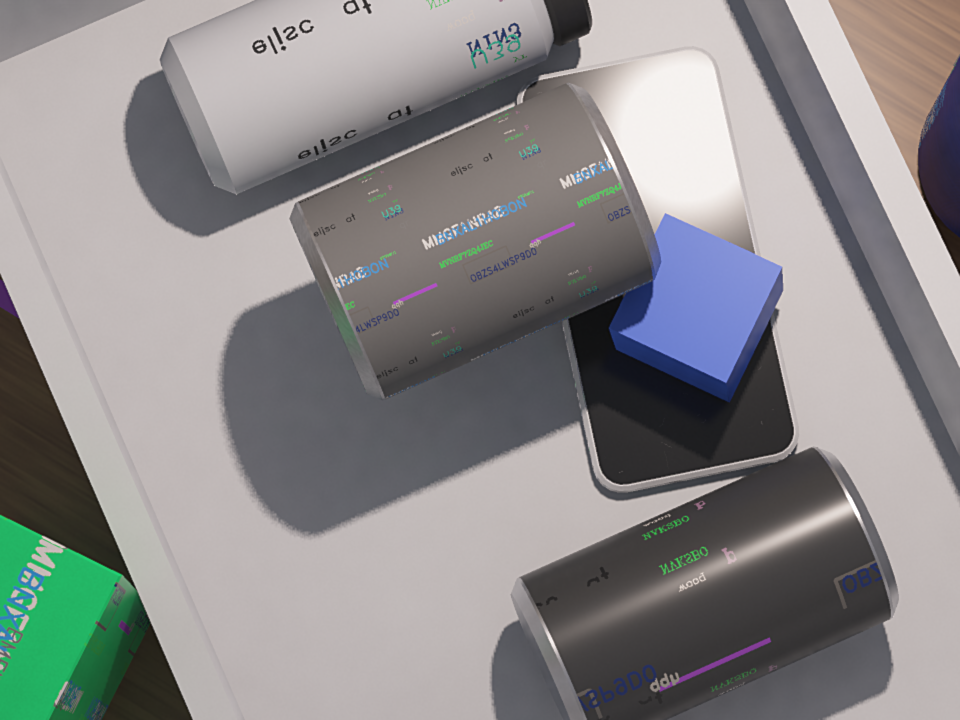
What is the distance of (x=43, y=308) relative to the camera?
1.216 metres

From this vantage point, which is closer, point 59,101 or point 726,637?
point 726,637

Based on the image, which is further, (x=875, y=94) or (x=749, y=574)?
(x=875, y=94)

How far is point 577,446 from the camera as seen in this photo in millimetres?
1281

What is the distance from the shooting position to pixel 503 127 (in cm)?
119.7

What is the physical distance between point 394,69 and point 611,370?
134 mm

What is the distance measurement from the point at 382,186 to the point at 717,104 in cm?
16.0

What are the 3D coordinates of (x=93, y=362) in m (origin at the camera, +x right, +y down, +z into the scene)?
(-0.140, 0.001, 1.286)

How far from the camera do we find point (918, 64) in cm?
130.8

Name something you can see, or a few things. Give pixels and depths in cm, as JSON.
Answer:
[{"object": "cube", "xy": [699, 309], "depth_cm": 123.2}]

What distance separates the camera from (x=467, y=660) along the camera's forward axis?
126.8cm

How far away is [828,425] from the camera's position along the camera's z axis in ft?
4.208

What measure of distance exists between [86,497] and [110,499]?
3.05 inches

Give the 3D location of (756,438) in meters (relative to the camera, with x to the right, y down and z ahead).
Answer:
(0.099, 0.028, 1.273)

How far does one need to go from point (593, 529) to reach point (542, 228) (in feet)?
0.468

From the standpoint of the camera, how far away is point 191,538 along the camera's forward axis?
1275 mm

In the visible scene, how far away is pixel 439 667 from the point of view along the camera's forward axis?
1268mm
